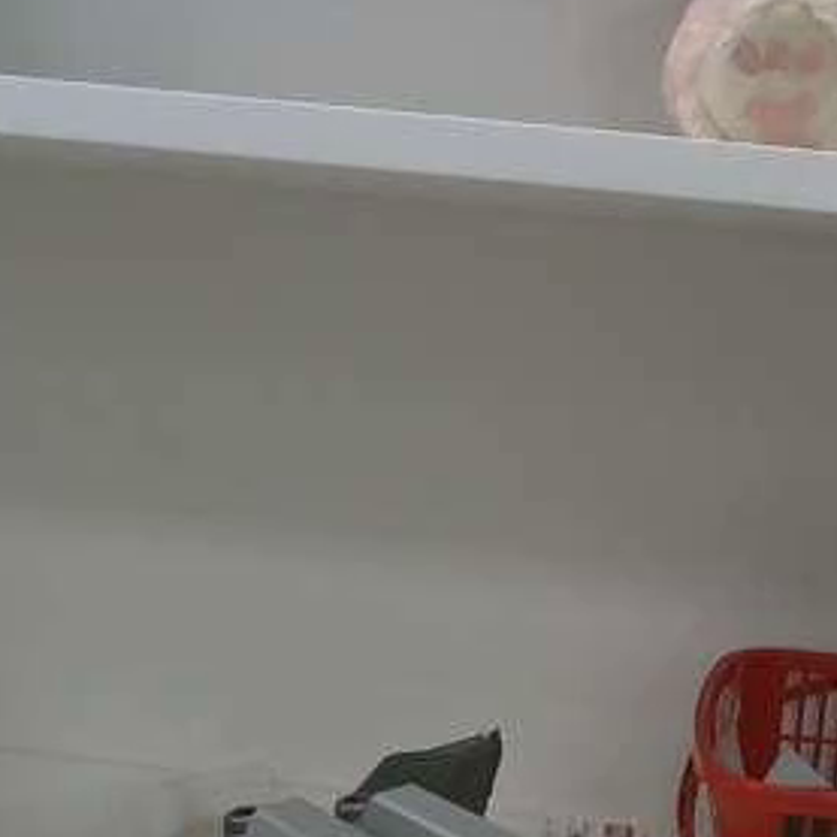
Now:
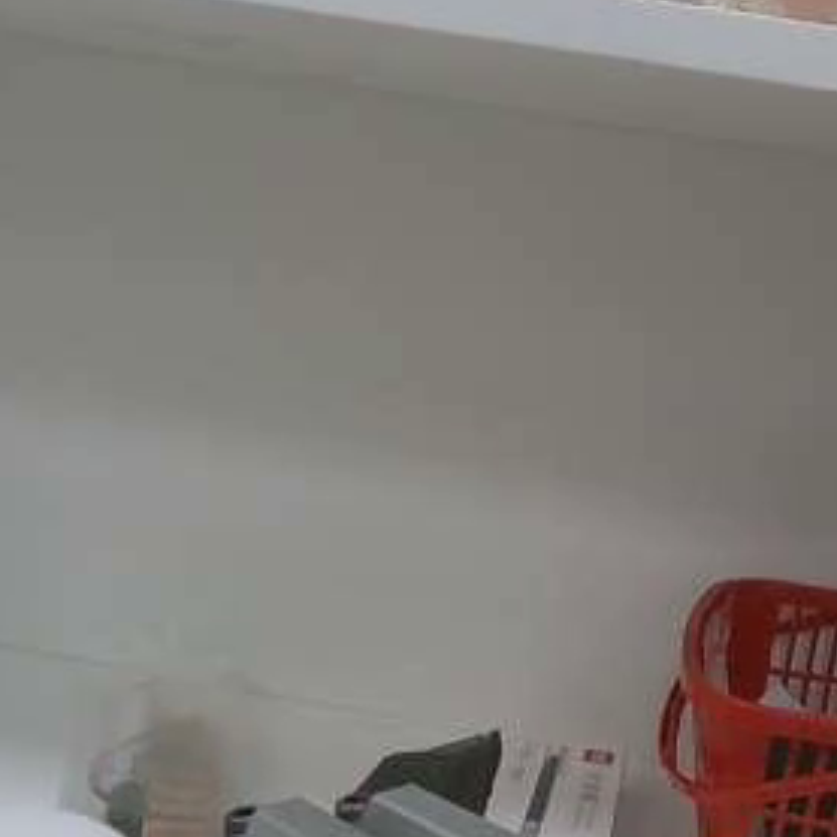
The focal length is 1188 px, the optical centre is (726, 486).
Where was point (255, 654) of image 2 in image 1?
[277, 746]
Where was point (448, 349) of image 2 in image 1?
[451, 440]
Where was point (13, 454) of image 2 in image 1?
[33, 564]
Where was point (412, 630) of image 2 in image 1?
[430, 714]
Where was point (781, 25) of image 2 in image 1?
[754, 152]
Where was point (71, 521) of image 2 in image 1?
[92, 626]
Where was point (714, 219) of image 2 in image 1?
[702, 301]
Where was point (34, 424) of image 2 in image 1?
[52, 534]
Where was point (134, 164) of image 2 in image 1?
[138, 279]
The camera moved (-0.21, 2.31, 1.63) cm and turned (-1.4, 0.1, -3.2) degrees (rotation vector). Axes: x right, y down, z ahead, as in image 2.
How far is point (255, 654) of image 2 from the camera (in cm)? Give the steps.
In image 1: (277, 746)
Lens distortion: small
Corrected for the turn = (277, 746) rotated by (1.4, -0.1, 3.2) degrees = (264, 691)
Disparity in y = 691 − 654 = 37 px
Pixels from centre = 691 − 486 = 205 px
Depth = (focal length × move down − pixels from centre × move ahead) / disparity = (1188 × 2.31 − 205 × 1.63) / 37 = (2744.28 − 334.15) / 37 = 2410.13 / 37 = 65.1 cm
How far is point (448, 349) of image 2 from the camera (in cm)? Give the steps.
In image 1: (451, 440)
Lens distortion: small
Corrected for the turn = (451, 440) rotated by (1.4, -0.1, 3.2) degrees = (452, 396)
Disparity in y = 396 − 349 = 47 px
Pixels from centre = 396 − 486 = -90 px
Depth = (focal length × move down − pixels from centre × move ahead) / disparity = (1188 × 2.31 − (-90) × 1.63) / 47 = (2744.28 − (-146.7)) / 47 = 2890.98 / 47 = 61.5 cm
